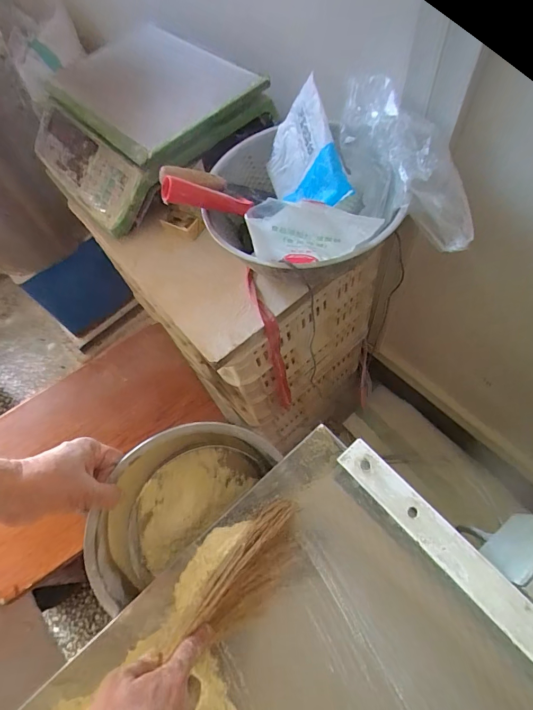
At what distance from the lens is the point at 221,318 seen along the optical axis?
497mm

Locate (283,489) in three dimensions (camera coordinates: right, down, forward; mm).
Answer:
(19, 152, 425)

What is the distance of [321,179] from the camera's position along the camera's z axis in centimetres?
43.9

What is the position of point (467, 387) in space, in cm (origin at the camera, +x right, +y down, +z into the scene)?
(42.8, 7.0, 80.2)

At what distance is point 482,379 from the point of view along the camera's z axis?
2.534 feet

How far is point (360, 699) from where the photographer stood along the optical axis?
34.8 centimetres

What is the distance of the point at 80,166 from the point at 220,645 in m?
0.67

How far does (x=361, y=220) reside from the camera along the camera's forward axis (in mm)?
335

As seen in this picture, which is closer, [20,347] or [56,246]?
[56,246]

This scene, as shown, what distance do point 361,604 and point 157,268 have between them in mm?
503

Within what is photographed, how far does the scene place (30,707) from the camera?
0.35 m

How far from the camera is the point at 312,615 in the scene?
38.5cm

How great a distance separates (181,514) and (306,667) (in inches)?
7.66

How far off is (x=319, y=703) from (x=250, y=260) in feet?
1.45

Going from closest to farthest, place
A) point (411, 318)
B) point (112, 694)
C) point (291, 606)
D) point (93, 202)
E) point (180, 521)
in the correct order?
1. point (112, 694)
2. point (291, 606)
3. point (180, 521)
4. point (93, 202)
5. point (411, 318)

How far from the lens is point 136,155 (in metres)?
0.51

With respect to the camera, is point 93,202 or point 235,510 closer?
point 235,510

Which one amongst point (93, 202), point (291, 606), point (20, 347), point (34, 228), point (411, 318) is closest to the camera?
point (291, 606)

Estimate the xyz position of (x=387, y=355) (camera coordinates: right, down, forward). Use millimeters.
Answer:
(271, 2, 841)

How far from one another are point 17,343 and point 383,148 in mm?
1309

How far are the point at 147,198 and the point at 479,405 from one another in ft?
2.51

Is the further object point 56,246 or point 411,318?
point 56,246

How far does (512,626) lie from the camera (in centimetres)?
31.7
